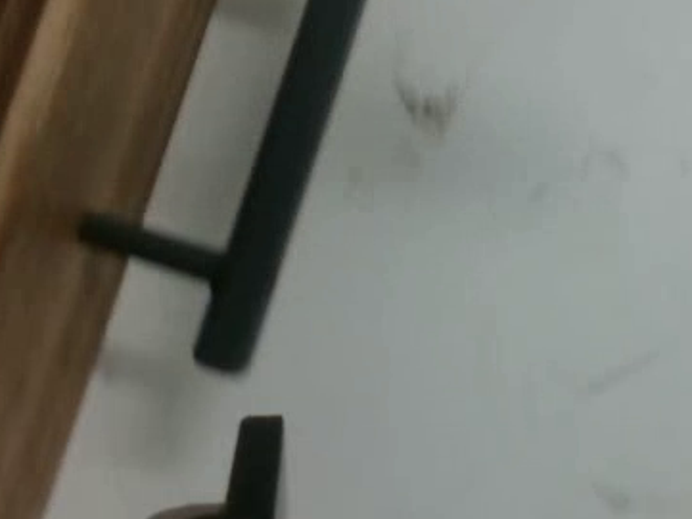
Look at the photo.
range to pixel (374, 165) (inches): 15.2
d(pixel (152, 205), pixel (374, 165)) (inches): 3.0
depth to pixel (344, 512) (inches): 14.2
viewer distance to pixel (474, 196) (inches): 15.0
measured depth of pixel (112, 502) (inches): 14.4
